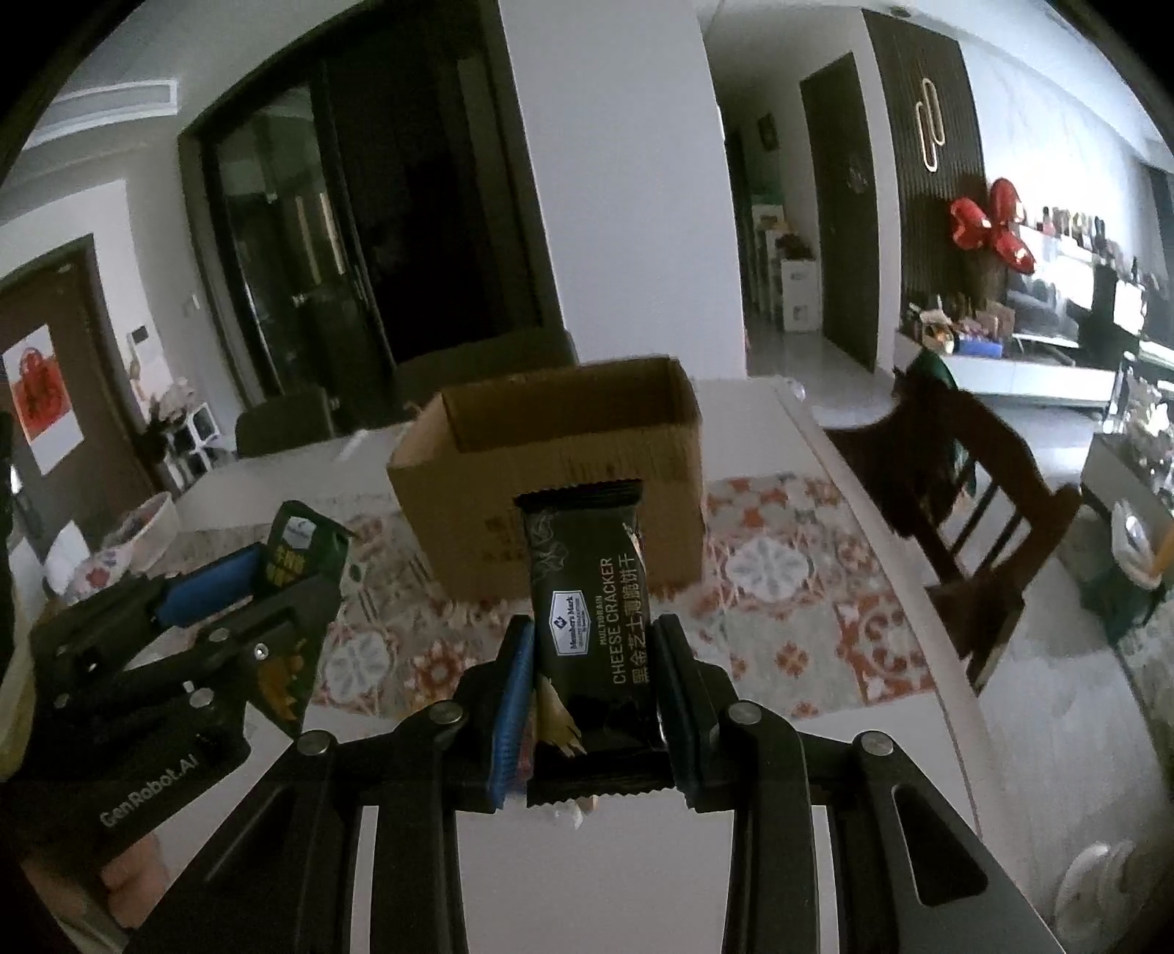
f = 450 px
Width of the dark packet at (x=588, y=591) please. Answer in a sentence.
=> Side to side, the width of the dark packet at (x=588, y=591) is about 0.030 m.
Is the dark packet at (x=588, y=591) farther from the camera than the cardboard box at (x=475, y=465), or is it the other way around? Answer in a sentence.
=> Of the dark packet at (x=588, y=591) and the cardboard box at (x=475, y=465), the more remote from the camera is the cardboard box.
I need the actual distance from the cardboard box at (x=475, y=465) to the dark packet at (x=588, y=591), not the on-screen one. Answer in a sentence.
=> The distance of the cardboard box at (x=475, y=465) from the dark packet at (x=588, y=591) is about 0.203 m.
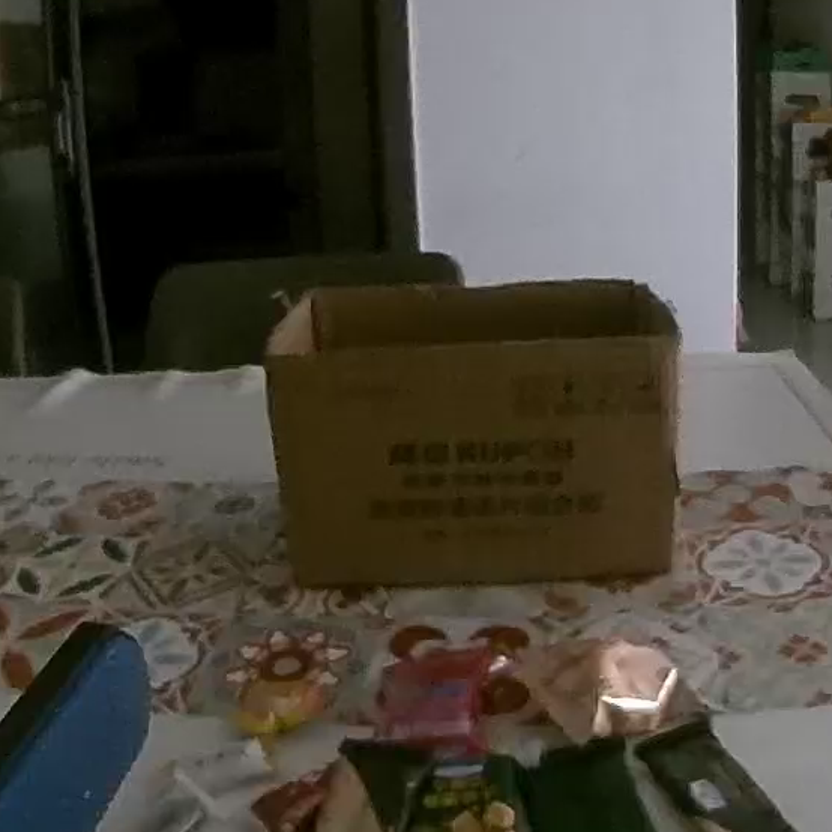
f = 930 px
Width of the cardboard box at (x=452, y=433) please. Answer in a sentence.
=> Side to side, the width of the cardboard box at (x=452, y=433) is about 0.223 m.
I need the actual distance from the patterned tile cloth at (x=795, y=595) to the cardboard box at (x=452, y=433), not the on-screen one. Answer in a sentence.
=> The distance of the patterned tile cloth at (x=795, y=595) from the cardboard box at (x=452, y=433) is about 0.217 m.
